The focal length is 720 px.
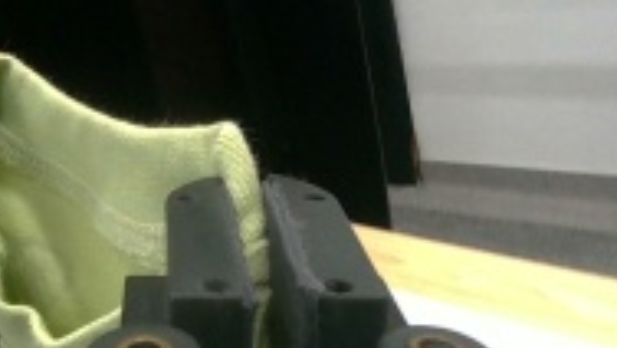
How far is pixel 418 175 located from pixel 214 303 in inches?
81.36

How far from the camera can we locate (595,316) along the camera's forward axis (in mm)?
508

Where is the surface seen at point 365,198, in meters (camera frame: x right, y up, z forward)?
(0.120, -0.056, 1.630)

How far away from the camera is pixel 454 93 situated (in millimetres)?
1973

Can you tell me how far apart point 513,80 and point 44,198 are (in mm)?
1797

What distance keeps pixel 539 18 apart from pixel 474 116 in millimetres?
316

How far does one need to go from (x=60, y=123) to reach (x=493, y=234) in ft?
5.64

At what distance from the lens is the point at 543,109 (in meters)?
1.84

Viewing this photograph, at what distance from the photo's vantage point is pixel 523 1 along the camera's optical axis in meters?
1.75

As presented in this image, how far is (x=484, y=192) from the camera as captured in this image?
199.8 cm

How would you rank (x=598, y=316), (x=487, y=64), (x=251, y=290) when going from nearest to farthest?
1. (x=251, y=290)
2. (x=598, y=316)
3. (x=487, y=64)

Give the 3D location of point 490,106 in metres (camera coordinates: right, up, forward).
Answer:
(0.448, 0.169, 1.923)

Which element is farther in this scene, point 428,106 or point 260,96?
point 428,106

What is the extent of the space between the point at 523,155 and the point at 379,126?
542mm

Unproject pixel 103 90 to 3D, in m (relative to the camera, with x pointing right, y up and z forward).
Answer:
(-0.430, 0.177, 1.455)

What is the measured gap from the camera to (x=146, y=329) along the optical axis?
7.2 centimetres

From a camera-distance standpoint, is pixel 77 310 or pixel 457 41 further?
pixel 457 41

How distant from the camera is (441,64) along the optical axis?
6.416ft

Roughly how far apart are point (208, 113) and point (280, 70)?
199 mm

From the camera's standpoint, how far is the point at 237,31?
154.4 centimetres

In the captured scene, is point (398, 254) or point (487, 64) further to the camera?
point (487, 64)

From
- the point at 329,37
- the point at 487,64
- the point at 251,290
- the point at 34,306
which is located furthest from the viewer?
the point at 487,64

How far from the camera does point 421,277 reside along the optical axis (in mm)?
588
